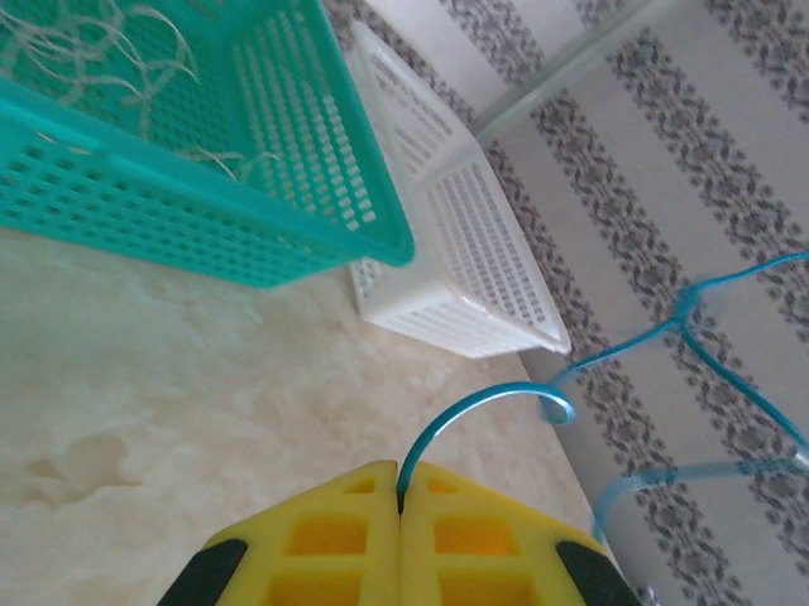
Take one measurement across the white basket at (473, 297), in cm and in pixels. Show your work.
Real span ≈ 31.9 cm
Edges: (348, 61), (478, 356)
Span in the image = √((478 - 348)² + (356 - 61)²) = 322 px
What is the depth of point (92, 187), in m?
0.202
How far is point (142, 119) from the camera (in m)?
0.333
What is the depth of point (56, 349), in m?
0.224
